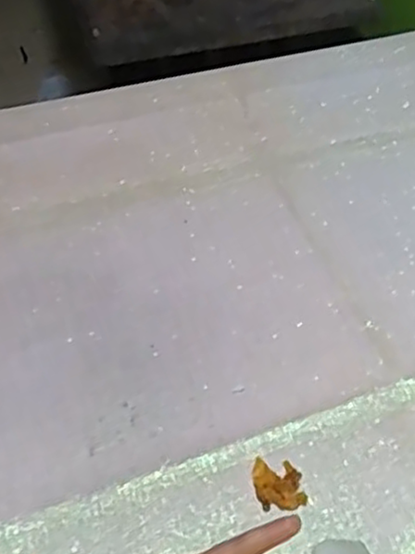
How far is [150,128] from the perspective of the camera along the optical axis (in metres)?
0.734

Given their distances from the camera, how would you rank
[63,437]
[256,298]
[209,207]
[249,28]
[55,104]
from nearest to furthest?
[63,437]
[256,298]
[209,207]
[55,104]
[249,28]

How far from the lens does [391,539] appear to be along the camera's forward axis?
48.8cm

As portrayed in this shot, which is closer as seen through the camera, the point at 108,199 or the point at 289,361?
the point at 289,361

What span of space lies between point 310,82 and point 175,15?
21.8cm

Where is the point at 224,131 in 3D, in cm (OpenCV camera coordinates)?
(1.8, -15.2, 72.2)

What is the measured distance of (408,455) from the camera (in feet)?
1.712

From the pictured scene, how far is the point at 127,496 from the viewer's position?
1.682ft

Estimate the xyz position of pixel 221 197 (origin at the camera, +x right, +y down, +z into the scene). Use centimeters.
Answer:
(1.4, -7.8, 67.7)

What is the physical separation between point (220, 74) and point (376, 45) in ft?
0.631

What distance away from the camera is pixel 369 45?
0.795 m

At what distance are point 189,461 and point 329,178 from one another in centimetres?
30.9

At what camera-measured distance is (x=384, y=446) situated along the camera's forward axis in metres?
0.525

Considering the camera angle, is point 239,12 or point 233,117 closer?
point 233,117

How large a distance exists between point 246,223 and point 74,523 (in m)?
0.295

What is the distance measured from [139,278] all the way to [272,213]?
142 millimetres

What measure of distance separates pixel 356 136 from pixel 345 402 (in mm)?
300

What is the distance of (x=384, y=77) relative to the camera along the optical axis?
2.489 feet

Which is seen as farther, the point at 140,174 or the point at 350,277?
the point at 140,174

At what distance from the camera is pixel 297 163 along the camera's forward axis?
699 mm

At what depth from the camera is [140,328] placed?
0.590 metres

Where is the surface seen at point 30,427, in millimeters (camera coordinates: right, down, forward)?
(-129, 108, 537)

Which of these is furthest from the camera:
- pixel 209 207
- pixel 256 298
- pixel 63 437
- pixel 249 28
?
pixel 249 28
